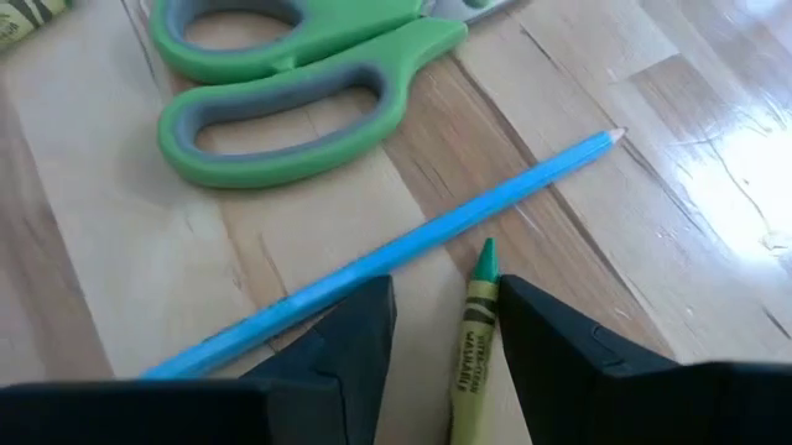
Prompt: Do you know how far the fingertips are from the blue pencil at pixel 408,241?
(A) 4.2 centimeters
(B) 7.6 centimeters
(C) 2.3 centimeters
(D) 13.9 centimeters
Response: C

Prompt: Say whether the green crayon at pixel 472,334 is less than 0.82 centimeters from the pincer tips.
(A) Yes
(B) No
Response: B

